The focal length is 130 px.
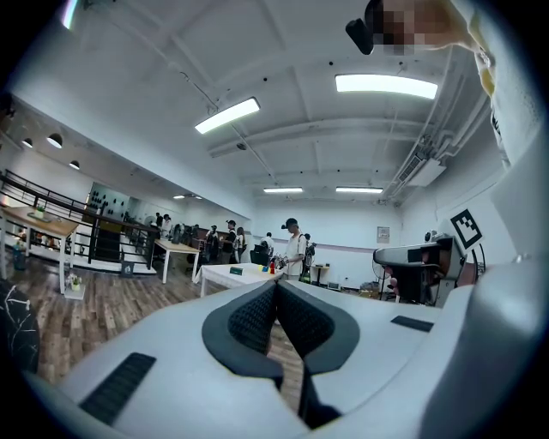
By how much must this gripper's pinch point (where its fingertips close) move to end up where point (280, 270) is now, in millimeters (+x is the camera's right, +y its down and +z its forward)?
(101, 953, 2263)

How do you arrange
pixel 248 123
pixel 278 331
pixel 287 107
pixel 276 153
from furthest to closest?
pixel 276 153, pixel 248 123, pixel 287 107, pixel 278 331

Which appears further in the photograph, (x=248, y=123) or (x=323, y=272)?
(x=323, y=272)

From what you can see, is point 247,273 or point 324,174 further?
point 324,174

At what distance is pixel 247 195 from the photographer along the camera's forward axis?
6.153 meters

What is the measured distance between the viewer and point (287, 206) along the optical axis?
621.7 cm

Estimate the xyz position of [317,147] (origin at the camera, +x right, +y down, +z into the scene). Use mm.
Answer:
(1154, -1902, 3185)

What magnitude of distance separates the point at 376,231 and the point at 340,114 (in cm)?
446.7

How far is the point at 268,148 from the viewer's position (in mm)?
3644

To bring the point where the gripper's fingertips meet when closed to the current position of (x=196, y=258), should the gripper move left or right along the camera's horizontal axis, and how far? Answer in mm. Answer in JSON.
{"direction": "left", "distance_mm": 2132}

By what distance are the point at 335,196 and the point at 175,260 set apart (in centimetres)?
708.3

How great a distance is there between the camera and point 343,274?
461.1cm

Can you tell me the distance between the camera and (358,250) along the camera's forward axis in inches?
181.52

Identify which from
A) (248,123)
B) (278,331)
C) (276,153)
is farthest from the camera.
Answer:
(276,153)

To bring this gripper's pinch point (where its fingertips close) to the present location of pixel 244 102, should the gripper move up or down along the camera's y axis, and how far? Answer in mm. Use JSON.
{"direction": "up", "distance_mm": 1742}

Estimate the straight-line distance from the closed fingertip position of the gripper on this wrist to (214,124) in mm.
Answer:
2747

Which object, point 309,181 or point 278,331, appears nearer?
point 278,331

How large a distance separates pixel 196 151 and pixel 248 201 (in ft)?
10.840

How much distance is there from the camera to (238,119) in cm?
276.1

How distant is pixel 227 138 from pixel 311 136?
7.955 feet

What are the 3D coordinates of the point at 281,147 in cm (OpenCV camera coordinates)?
(19.1, -205.8, 349.3)

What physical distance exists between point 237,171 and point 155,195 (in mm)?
4256

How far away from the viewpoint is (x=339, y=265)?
4.773 meters

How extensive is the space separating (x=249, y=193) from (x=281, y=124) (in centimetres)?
393.7

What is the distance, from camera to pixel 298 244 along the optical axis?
2.188m

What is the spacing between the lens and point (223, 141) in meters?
3.535

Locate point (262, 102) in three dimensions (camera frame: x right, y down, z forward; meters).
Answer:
(-0.288, -2.535, 2.288)
